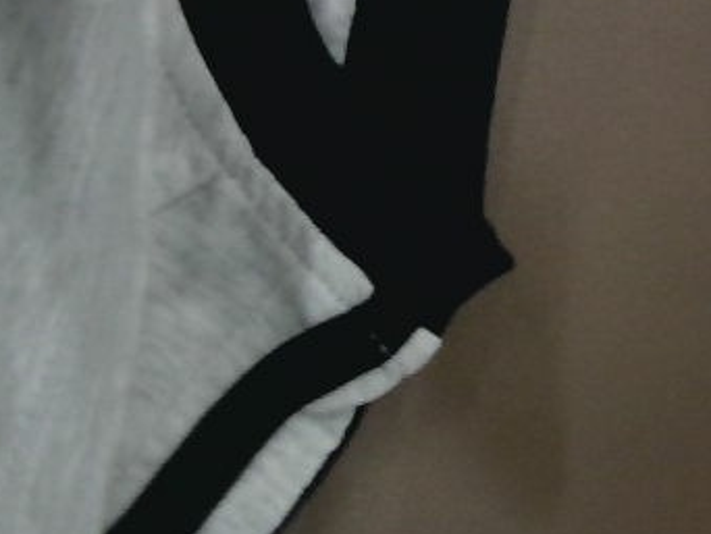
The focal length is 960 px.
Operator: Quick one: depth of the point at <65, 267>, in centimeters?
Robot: 15.8 cm.
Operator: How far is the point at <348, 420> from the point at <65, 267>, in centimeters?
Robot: 5.5 cm.
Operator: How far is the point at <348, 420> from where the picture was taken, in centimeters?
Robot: 17.3 cm.
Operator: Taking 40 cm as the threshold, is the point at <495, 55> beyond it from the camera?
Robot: No.
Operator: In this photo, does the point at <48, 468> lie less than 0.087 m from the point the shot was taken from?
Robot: No.
